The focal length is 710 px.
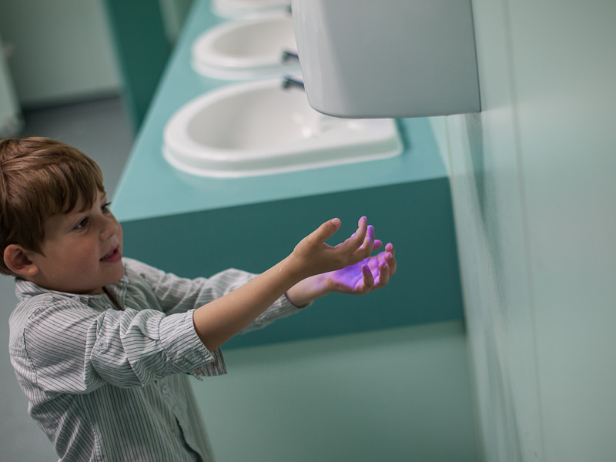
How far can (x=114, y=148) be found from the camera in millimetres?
2852

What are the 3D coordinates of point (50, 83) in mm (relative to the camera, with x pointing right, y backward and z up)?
(-1256, -3437, 719)

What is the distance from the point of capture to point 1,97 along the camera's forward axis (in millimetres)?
2990

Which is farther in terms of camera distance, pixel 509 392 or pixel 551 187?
pixel 509 392

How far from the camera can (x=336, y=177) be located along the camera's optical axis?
1.04 m

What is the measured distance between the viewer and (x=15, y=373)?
2.33ft

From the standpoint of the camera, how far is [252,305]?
62 centimetres

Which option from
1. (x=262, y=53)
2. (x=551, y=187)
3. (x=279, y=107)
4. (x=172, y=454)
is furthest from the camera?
(x=262, y=53)

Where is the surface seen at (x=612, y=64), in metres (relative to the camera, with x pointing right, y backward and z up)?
(0.15, -0.36, 0.08)

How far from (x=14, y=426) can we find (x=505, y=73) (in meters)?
0.64

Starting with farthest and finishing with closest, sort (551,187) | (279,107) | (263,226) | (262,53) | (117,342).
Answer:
(262,53) > (279,107) > (263,226) > (117,342) > (551,187)

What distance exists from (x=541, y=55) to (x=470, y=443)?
0.59m

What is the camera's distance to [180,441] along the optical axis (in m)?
0.77

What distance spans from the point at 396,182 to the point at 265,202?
188mm

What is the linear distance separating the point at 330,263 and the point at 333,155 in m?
0.48

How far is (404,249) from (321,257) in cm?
45

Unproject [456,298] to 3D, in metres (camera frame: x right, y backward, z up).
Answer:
(0.22, -1.05, -0.10)

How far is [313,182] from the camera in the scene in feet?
3.41

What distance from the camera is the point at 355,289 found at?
70 cm

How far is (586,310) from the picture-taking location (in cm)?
45

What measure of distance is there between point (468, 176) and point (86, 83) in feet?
9.98

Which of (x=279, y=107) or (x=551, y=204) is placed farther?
(x=279, y=107)
